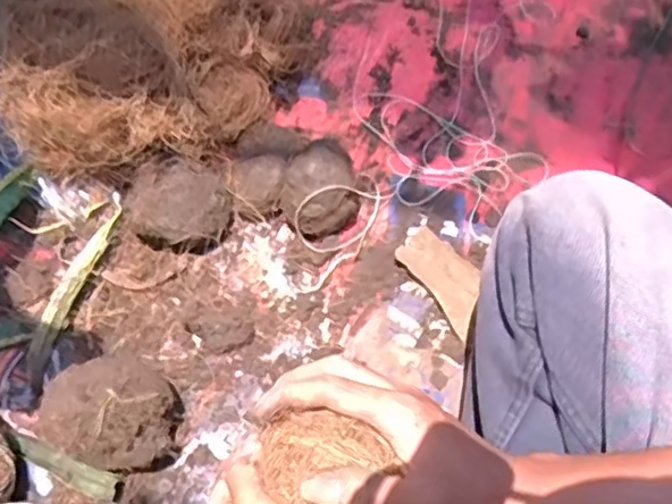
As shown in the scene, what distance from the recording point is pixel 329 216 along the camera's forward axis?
0.634 m

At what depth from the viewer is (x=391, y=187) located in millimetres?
686

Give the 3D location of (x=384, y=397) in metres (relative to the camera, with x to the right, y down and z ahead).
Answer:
(0.025, 0.074, 0.352)

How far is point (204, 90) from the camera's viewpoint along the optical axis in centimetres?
66.5

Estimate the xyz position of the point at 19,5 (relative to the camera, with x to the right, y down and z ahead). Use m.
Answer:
(-0.259, -0.202, 0.566)

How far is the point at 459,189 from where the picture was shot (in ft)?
2.251

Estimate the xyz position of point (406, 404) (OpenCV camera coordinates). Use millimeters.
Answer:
(36, 78, 352)

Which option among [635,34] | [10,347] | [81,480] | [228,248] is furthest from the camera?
[635,34]

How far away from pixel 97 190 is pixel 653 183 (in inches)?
21.37

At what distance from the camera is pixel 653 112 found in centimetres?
69.1

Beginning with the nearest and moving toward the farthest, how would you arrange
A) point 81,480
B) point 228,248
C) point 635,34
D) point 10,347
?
point 81,480 < point 10,347 < point 228,248 < point 635,34

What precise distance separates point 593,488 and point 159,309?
0.406 meters

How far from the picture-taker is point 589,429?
0.402 meters

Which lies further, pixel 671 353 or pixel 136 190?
pixel 136 190

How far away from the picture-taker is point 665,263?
419 millimetres

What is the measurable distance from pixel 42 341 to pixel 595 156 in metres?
0.554

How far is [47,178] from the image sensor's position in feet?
2.133

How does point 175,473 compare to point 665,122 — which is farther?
point 665,122

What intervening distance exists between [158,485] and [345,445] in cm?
26.0

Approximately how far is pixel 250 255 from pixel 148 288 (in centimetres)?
9.8

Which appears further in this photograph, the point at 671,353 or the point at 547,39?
the point at 547,39

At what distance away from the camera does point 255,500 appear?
0.342m
